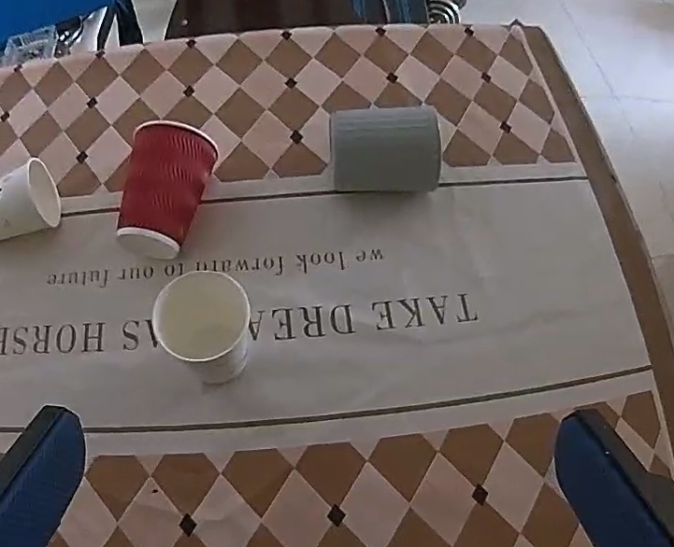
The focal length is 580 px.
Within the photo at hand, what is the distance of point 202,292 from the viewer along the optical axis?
0.438 m

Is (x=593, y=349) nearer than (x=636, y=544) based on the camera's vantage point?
No

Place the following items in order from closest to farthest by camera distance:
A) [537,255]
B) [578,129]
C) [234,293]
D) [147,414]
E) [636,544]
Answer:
[636,544] < [234,293] < [147,414] < [537,255] < [578,129]

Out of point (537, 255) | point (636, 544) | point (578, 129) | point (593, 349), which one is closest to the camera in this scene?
point (636, 544)

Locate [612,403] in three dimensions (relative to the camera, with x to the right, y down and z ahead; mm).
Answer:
(264, 126, 498)

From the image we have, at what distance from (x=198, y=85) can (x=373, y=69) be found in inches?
8.42

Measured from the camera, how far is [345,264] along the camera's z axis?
55.4cm

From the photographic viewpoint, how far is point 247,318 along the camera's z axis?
1.402 ft

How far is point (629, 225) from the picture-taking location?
0.591 m

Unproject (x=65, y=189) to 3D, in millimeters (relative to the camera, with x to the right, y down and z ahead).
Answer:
(-297, -90, 579)

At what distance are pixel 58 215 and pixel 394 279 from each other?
357 mm

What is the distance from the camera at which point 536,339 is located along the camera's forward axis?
0.526 m

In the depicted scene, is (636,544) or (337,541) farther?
(337,541)

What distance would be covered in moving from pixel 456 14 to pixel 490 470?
5.306ft

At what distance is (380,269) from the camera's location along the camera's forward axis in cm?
55.3

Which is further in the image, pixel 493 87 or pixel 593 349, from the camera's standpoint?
pixel 493 87

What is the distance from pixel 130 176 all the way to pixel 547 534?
1.632ft

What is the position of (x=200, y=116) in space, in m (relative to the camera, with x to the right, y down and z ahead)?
(-0.156, -0.180, 0.631)

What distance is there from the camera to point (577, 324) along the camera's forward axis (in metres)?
0.534

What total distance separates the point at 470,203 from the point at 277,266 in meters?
0.214

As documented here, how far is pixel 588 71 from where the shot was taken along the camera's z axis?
1.755m

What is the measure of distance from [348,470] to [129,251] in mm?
298

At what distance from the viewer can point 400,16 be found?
165.0 cm
